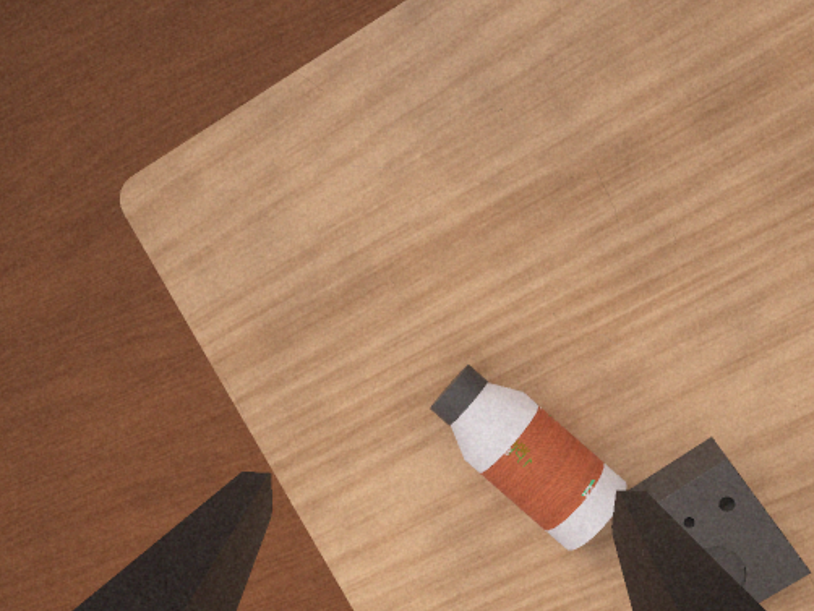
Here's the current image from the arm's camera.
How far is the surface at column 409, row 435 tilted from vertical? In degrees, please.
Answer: 90
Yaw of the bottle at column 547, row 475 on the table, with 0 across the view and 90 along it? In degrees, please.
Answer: 40
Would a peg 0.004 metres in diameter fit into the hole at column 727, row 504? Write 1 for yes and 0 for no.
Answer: 1
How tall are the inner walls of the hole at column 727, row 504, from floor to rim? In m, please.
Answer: 0.007
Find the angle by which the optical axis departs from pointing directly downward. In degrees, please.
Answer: 13
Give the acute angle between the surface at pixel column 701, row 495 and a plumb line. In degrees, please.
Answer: 90
